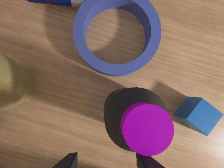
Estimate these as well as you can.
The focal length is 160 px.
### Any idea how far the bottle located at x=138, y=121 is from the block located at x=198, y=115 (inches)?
approximately 4.4 in

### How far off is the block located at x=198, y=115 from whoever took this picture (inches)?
approximately 6.7 in

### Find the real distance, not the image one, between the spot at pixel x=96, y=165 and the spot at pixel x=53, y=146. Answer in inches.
approximately 2.3 in

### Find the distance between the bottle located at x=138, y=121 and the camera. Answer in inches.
approximately 3.6 in

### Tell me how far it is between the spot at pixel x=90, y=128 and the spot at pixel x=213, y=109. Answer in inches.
approximately 5.5 in

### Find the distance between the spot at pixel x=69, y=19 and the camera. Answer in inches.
approximately 7.7 in

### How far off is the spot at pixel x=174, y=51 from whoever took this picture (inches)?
approximately 7.9 in

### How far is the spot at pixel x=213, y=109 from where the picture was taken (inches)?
approximately 6.8 in

